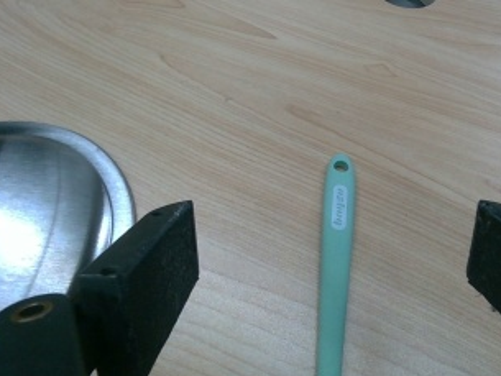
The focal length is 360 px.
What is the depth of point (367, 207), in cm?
17.8
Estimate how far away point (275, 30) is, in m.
0.243
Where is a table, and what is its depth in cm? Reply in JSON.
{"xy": [416, 99], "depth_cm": 21.8}
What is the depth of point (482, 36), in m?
0.253
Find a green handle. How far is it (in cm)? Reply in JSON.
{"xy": [335, 247], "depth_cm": 16.1}
